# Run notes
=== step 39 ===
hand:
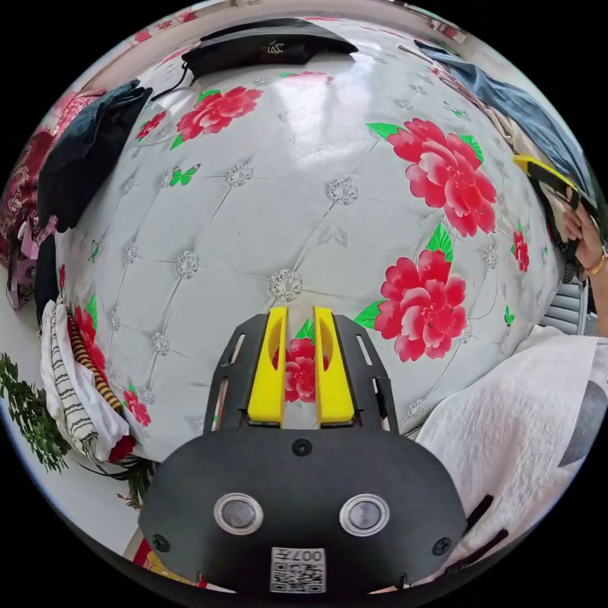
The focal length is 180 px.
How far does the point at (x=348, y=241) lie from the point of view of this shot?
0.172 metres.

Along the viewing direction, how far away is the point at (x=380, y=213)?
0.167 metres.

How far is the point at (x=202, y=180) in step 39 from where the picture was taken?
0.169 metres.

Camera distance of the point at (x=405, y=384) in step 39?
0.175 metres.

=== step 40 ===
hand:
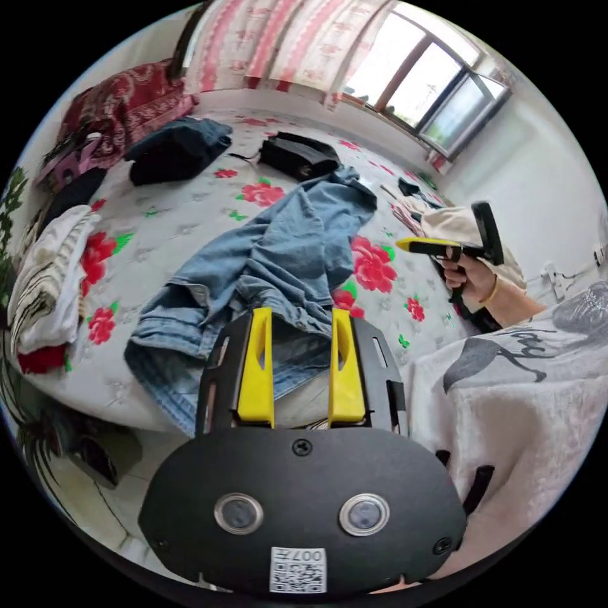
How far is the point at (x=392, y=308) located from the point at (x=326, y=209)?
0.336 metres.

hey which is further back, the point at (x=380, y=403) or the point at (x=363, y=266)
The point at (x=363, y=266).

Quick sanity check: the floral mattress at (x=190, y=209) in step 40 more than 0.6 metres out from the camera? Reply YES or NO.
NO.

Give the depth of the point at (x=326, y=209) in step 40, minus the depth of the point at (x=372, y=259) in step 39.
0.297 metres.

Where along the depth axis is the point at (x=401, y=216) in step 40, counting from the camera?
0.688 metres.

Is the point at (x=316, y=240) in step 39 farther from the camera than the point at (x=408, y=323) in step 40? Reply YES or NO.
NO.

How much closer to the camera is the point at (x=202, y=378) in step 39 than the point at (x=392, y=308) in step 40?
0.265 metres.

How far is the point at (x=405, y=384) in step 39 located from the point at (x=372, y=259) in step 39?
0.144 metres.

